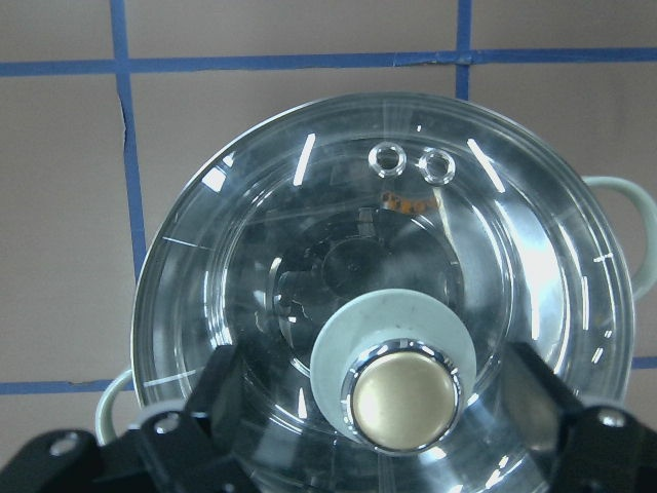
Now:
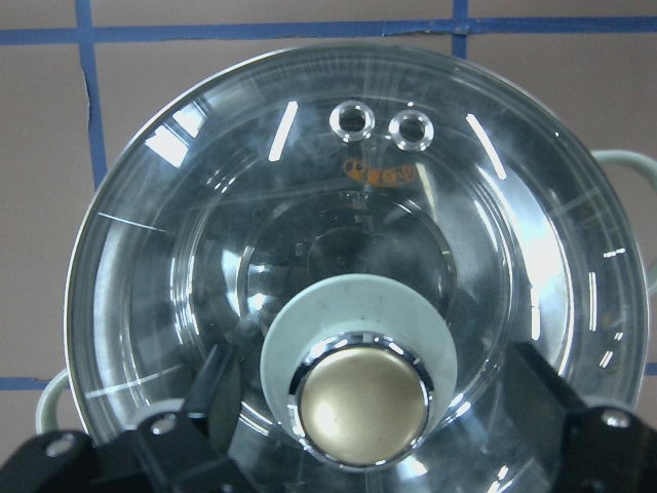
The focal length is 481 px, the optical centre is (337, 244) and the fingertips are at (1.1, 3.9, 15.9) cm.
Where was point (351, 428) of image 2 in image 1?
[394, 419]
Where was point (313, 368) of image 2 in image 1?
[362, 371]
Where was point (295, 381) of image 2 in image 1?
[346, 382]
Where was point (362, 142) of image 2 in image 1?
[395, 176]
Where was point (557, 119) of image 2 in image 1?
[556, 152]
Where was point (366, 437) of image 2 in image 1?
[408, 426]
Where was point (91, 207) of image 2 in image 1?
[158, 232]
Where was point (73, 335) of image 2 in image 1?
[138, 344]
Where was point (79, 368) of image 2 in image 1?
[142, 372]
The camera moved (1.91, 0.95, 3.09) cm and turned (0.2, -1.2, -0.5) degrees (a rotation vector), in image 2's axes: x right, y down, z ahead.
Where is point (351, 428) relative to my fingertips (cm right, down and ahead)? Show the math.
Same point in image 1: (394, 419)
Lens distortion: small
Without the rotation = (394, 419) rotated by (-0.2, 1.2, 0.5) degrees = (403, 422)
Parallax in x = 403 - 351 = 52 px
Pixels from centre = 403 - 337 = 66 px
Depth = (focal length * move right - pixels from centre * move ahead) / parallax = (481 * 1.91 - 66 * 3.09) / 52 = (918.71 - 203.94) / 52 = 714.77 / 52 = 13.7 cm
Right of the camera = (x - centre x) * depth / focal length = (351 - 337) * 13.7 / 481 = 0.4 cm
Down from the camera = (y - centre y) * depth / focal length = (428 - 244) * 13.7 / 481 = 5.2 cm
From the fingertips = (right, down, depth) - fingertips = (0.4, 5.2, 13.7) - (1.1, 3.9, 15.9) = (-0.7, 1.3, -2.2) cm
Would closing now pinch that exact spot? yes
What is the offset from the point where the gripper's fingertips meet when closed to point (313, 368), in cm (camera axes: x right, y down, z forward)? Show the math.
Same point in image 1: (362, 371)
Lens distortion: small
Without the rotation = (362, 371) rotated by (-0.2, 1.2, 0.5) degrees = (371, 373)
Parallax in x = 371 - 313 = 58 px
Pixels from centre = 371 - 337 = 34 px
Depth = (focal length * move right - pixels from centre * move ahead) / parallax = (481 * 1.91 - 34 * 3.09) / 58 = (918.71 - 105.06) / 58 = 813.65 / 58 = 14.0 cm
Right of the camera = (x - centre x) * depth / focal length = (313 - 337) * 14.0 / 481 = -0.7 cm
Down from the camera = (y - centre y) * depth / focal length = (368 - 244) * 14.0 / 481 = 3.6 cm
From the fingertips = (right, down, depth) - fingertips = (-0.7, 3.6, 14.0) - (1.1, 3.9, 15.9) = (-1.8, -0.3, -1.9) cm
Would closing now pinch that exact spot? yes
